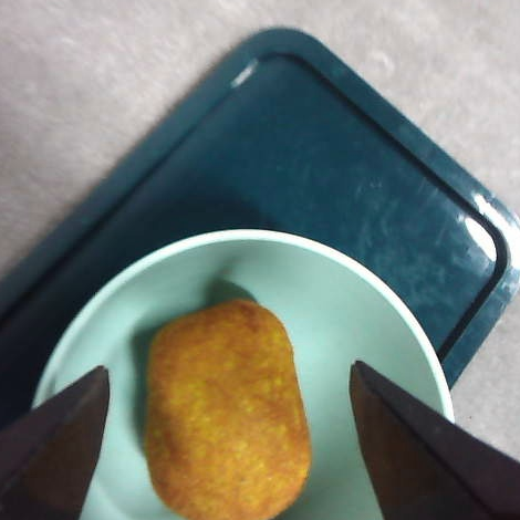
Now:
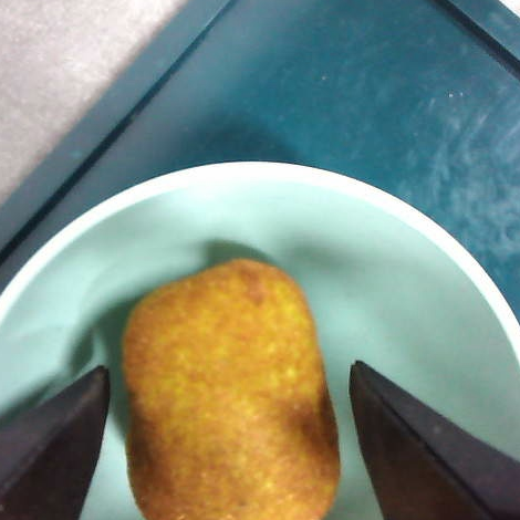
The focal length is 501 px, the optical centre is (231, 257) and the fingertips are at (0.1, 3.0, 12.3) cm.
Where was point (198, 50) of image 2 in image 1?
[184, 145]
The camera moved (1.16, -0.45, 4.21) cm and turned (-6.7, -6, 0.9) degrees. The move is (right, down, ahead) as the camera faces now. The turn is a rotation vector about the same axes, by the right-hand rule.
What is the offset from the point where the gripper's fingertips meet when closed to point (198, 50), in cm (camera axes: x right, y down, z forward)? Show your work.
Match in image 1: (184, 145)
Lens distortion: small
With the camera's turn undone = (184, 145) rotated by (6.7, 6, -0.9) degrees = (234, 83)
Parallax in x = 234 - 198 = 36 px
Pixels from centre = 234 - 231 = 3 px
Depth = (focal length * move right - pixels from centre * move ahead) / parallax = (501 * 1.16 - 3 * 4.21) / 36 = (581.16 - 12.63) / 36 = 568.53 / 36 = 15.8 cm
Right of the camera = (x - centre x) * depth / focal length = (198 - 231) * 15.8 / 501 = -1.0 cm
Down from the camera = (y - centre y) * depth / focal length = (50 - 257) * 15.8 / 501 = -6.5 cm
Offset = (right, down, depth) - fingertips = (-1.0, -6.5, 15.8) - (0.1, 3.0, 12.3) = (-1.1, -9.5, 3.5) cm
Would the fingertips close on that exact spot? no
